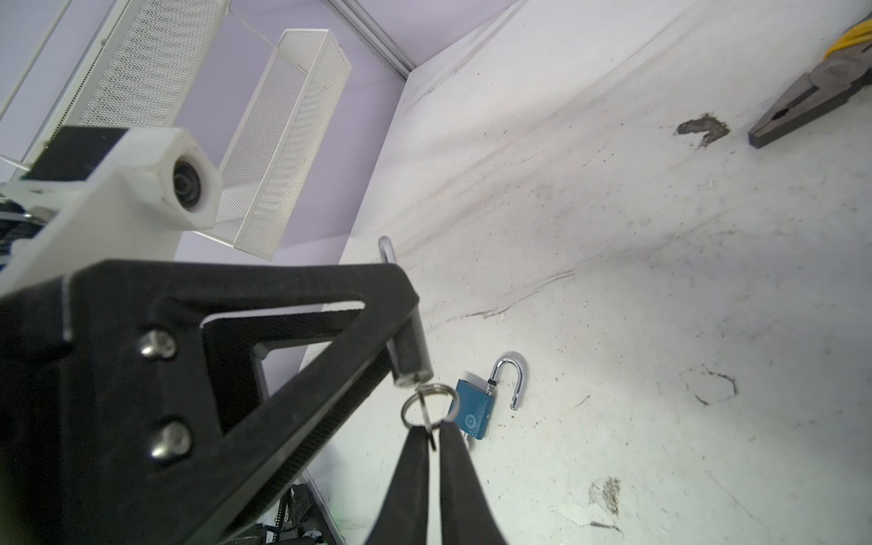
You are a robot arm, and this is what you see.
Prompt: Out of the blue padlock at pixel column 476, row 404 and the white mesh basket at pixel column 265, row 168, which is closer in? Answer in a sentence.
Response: That's the blue padlock.

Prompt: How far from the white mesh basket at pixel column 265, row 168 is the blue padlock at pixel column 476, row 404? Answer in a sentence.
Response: That's roughly 485 mm.

